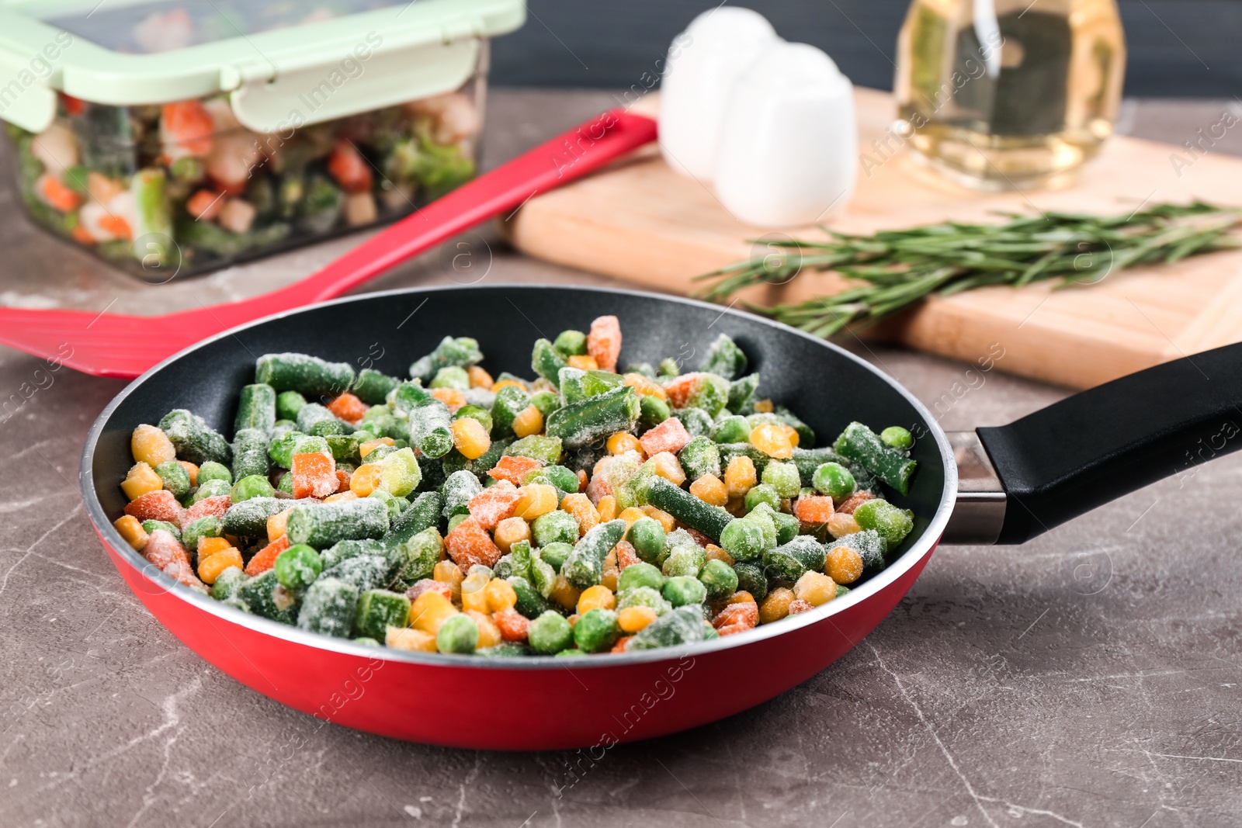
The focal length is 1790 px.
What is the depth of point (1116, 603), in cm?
53.0
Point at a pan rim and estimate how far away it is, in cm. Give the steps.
Pixel: (519, 662)
Edge pixels: (84, 500), (948, 519)
Size in the image = sqrt((948 - 84)^2 + (519 - 500)^2) = 864 px
Actual size ≈ 20.6 cm
Distance = focal length * actual size / size in the image = 1790 * 20.6 / 864 = 42.7 cm
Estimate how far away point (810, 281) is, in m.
0.687
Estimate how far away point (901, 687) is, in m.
0.489
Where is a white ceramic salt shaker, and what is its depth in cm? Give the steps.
Pixel: (788, 139)
Edge pixels: (773, 226), (805, 43)
Size in the image = sqrt((805 - 773)^2 + (226 - 43)^2) = 186 px
Actual size ≈ 7.3 cm
Distance = focal length * actual size / size in the image = 1790 * 7.3 / 186 = 70.3 cm
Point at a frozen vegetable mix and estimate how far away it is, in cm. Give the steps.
Pixel: (519, 503)
Edge pixels: (128, 497), (910, 515)
Size in the image = sqrt((910 - 128)^2 + (515 - 497)^2) = 782 px
Actual size ≈ 21.8 cm
Distance = focal length * actual size / size in the image = 1790 * 21.8 / 782 = 49.9 cm
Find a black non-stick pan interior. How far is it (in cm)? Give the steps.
Pixel: (509, 348)
Edge pixels: (143, 379), (925, 416)
Size in the image = sqrt((925 - 143)^2 + (416 - 379)^2) = 783 px
Actual size ≈ 25.4 cm
Distance = focal length * actual size / size in the image = 1790 * 25.4 / 783 = 58.1 cm
